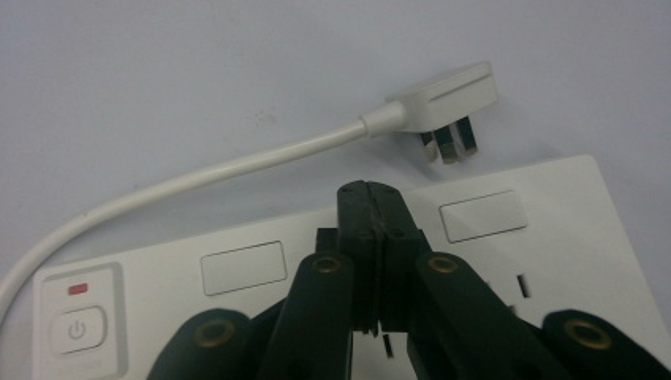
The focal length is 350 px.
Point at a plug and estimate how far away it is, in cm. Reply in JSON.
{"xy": [439, 102], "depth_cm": 12.4}
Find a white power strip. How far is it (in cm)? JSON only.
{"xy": [546, 247], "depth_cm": 11.9}
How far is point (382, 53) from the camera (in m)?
0.170
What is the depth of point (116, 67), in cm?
17.4
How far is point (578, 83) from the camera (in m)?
0.162
